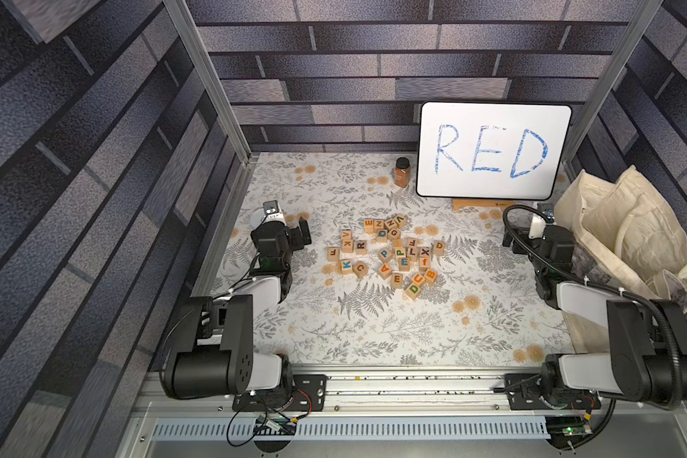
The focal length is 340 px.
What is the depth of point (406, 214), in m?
1.068
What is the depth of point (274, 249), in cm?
70.7
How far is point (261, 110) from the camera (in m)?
1.127
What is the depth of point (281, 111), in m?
1.135
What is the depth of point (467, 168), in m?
1.003
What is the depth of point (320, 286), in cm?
91.7
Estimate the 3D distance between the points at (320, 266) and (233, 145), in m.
0.579
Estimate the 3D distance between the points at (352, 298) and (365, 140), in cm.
57.6
